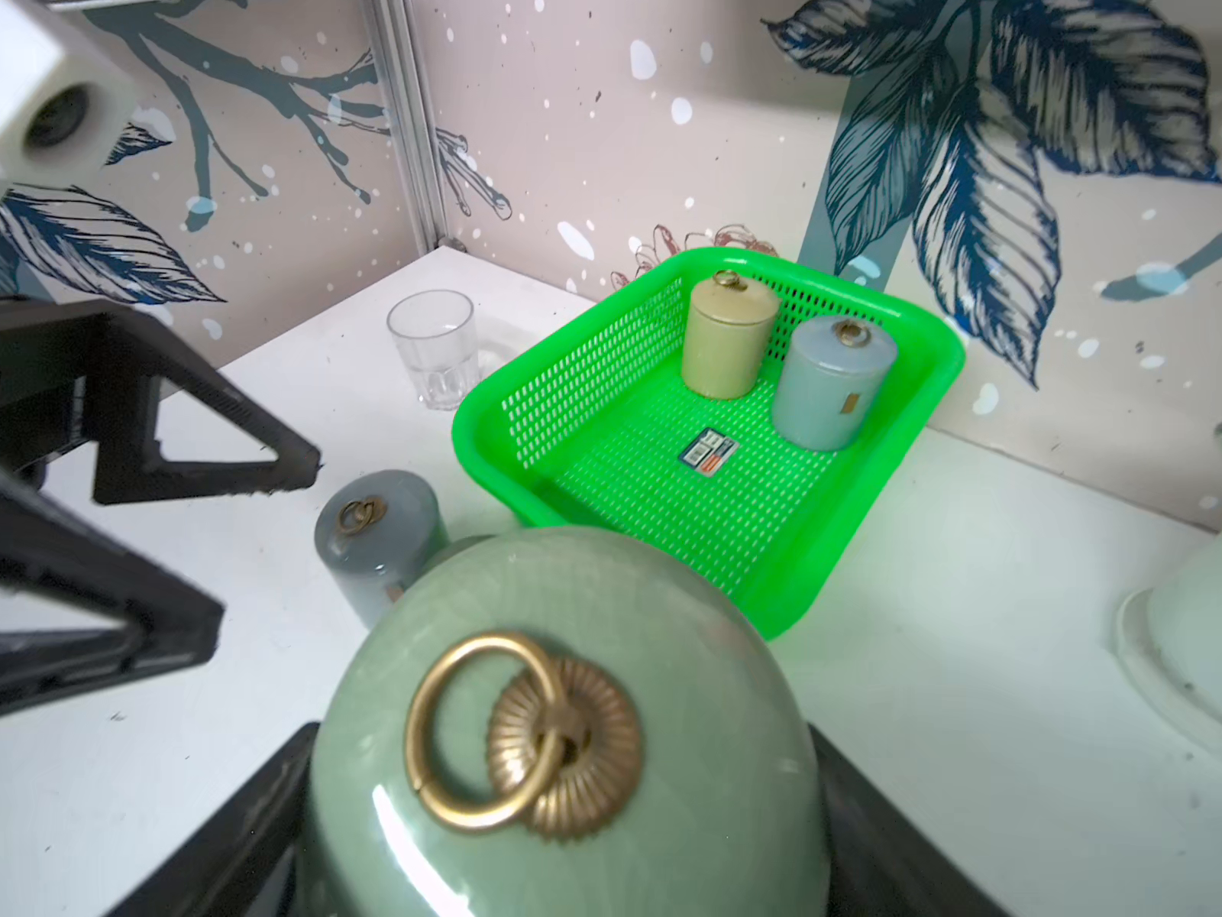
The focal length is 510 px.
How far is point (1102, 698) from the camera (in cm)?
32.1
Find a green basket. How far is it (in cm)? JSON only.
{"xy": [573, 431], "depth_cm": 47.7}
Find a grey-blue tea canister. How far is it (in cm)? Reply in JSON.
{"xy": [843, 351], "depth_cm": 41.0}
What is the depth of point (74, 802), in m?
0.31
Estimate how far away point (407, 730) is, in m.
0.07
